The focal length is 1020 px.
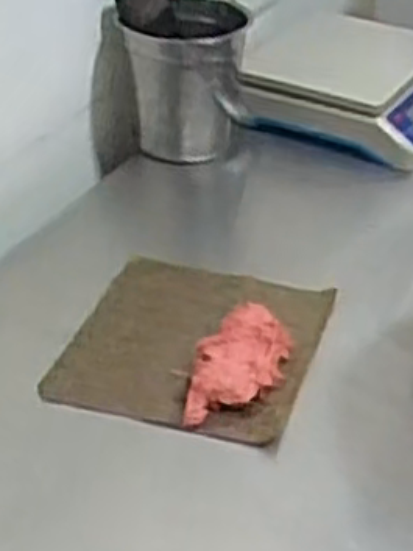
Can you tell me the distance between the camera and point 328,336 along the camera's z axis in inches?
31.33

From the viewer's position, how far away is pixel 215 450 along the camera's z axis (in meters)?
0.703

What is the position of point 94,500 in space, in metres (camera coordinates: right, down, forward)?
(-0.076, 0.151, 0.677)

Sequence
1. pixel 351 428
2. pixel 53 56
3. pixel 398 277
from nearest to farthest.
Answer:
pixel 351 428
pixel 398 277
pixel 53 56

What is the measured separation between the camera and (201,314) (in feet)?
2.719

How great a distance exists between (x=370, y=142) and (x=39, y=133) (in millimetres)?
340

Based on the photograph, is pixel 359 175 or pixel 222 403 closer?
pixel 222 403

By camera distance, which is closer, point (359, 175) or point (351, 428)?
point (351, 428)

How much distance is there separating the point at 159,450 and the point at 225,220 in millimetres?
318

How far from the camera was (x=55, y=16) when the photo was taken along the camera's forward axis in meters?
0.984

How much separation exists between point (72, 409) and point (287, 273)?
0.822 feet

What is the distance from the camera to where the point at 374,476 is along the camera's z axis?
68.2cm

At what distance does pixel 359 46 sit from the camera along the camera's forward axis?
1.184 metres

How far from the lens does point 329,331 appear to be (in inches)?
31.53

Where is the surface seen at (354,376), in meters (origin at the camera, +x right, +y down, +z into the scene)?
(0.110, 0.075, 0.751)

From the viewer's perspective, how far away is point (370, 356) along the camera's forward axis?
779 mm

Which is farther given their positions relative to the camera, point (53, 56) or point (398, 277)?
point (53, 56)

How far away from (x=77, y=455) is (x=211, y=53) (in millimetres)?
447

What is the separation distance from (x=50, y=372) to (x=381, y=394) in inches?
9.76

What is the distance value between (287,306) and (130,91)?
304 mm

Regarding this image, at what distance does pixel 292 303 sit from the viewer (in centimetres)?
85.8

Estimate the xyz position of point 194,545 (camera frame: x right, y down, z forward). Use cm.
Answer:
(-0.8, 17.1, 63.7)

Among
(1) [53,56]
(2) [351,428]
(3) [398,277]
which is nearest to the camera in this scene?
(2) [351,428]
